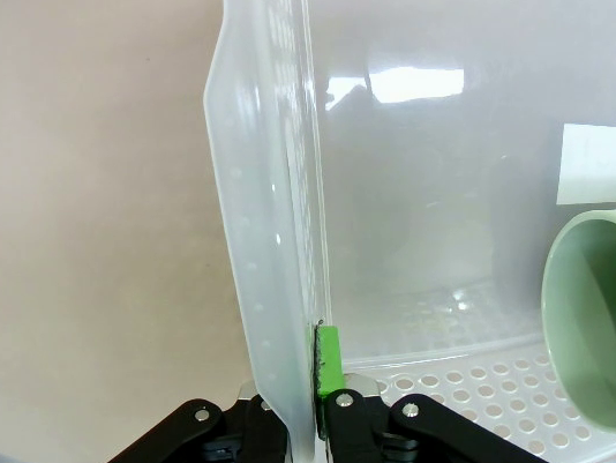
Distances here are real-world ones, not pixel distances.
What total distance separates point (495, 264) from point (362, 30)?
0.123 m

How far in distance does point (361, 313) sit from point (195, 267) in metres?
0.084

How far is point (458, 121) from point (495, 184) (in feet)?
0.110

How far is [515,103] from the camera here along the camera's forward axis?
15.5 centimetres

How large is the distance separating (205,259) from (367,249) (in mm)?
75

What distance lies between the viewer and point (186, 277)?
19.6cm

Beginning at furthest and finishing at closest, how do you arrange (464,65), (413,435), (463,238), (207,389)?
(207,389) → (463,238) → (464,65) → (413,435)

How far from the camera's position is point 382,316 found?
20.3cm

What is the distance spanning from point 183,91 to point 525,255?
174 mm

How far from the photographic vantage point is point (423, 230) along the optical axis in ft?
0.600

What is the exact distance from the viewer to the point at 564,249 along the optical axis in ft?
0.545

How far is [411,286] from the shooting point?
0.195m

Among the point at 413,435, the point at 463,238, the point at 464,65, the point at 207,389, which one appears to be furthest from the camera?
the point at 207,389

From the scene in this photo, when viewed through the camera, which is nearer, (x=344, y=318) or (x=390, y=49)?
(x=390, y=49)

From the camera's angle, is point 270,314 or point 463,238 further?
point 463,238

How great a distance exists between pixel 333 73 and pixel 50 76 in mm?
130

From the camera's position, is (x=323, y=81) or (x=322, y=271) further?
(x=322, y=271)

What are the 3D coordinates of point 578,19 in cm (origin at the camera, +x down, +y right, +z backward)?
(-9.2, 11.8, -13.8)

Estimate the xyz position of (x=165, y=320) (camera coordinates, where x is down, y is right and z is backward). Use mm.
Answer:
(47, -74, -207)

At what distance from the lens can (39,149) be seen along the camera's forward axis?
0.173 m

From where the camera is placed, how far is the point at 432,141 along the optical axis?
16.6 centimetres

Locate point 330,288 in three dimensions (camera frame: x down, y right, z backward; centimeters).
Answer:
(3.0, 1.2, -21.8)

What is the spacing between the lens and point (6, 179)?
0.592ft
